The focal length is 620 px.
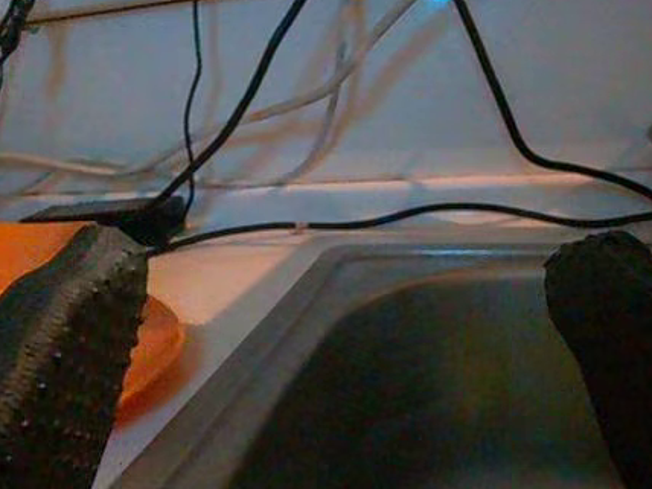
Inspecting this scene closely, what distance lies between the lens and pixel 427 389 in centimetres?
38.4

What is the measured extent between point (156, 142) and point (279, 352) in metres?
0.282

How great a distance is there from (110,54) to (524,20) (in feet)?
1.087

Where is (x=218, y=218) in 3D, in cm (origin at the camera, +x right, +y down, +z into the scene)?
(-9.1, -2.3, 52.0)

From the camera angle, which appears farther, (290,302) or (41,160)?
(41,160)

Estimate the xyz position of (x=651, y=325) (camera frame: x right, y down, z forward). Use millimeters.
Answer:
(41, 10, 79)

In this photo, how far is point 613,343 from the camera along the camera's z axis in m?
0.087

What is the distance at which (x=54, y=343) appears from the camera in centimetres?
6.7

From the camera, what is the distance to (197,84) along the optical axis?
0.487 metres

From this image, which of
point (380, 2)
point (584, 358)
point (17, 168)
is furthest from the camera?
point (17, 168)

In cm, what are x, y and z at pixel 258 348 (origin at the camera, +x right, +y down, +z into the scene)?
(-3.4, 5.1, 30.9)

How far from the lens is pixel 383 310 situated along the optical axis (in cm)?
37.1

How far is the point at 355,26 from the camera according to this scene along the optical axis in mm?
444

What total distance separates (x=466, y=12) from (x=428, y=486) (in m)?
0.293

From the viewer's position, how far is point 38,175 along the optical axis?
1.859 feet

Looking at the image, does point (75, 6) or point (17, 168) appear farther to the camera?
point (17, 168)

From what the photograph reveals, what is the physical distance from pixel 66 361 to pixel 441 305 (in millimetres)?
335

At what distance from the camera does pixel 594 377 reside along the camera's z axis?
92mm

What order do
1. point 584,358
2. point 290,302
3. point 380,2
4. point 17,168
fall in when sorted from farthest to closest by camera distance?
point 17,168
point 380,2
point 290,302
point 584,358

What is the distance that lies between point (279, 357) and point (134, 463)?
3.72 inches

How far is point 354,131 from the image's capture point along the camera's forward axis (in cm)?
48.1

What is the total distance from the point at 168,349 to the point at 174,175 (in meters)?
0.264

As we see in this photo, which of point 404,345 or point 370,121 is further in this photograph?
point 370,121
